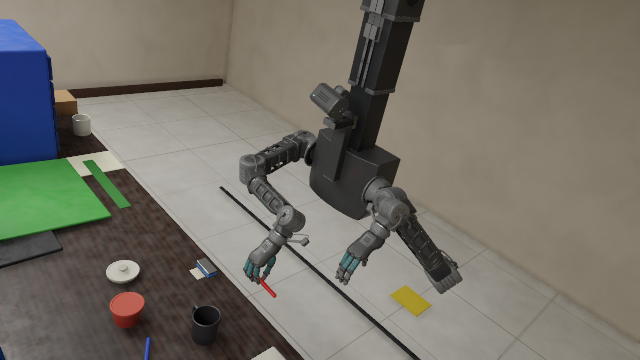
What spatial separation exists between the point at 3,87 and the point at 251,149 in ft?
8.358

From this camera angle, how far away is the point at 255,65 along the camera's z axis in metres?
5.313

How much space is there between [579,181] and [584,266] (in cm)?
61.7

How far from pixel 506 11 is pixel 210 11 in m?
3.389

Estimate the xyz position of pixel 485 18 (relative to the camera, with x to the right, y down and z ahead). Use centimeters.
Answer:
(121.5, -118.6, 326.8)

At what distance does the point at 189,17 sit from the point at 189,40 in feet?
0.853

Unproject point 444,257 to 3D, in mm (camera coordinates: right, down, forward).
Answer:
(418, 260, 1496)

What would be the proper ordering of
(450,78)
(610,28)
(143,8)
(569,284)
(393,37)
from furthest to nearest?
(143,8) > (450,78) > (569,284) > (610,28) > (393,37)

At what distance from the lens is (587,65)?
113.05 inches

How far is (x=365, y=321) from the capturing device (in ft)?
8.826

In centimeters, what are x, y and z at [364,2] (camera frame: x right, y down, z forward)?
(15.1, -60.1, 150.6)

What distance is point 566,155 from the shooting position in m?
3.077

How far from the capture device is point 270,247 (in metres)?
1.398

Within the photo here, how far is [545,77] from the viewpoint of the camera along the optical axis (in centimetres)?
306.5

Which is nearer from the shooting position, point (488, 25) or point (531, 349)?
point (531, 349)

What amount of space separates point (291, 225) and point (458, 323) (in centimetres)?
189.5

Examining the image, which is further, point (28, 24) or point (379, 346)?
point (28, 24)

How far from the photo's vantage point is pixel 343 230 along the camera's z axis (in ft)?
11.388

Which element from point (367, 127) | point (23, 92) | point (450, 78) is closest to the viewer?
point (367, 127)

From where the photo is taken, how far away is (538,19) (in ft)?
9.901

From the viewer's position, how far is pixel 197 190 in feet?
11.645

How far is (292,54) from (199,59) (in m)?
1.301

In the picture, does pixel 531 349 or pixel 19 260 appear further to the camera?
pixel 531 349
